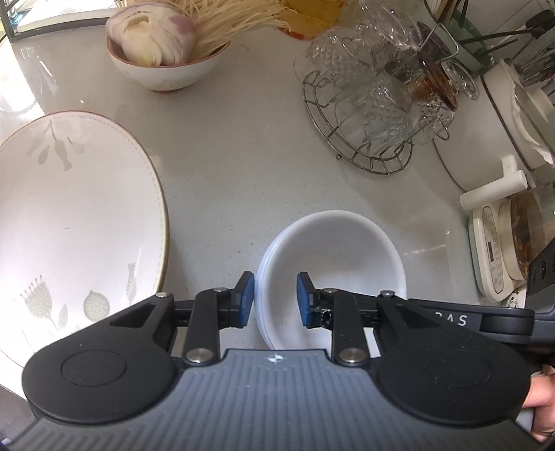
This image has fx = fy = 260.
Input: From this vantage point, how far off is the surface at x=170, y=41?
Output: The surface at x=170, y=41 appears at a camera distance of 143 mm.
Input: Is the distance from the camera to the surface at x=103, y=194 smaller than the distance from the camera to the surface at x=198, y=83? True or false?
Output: True.
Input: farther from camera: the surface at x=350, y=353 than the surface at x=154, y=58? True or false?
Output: False.
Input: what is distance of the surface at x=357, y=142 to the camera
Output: The surface at x=357, y=142 sits 278 mm from the camera.
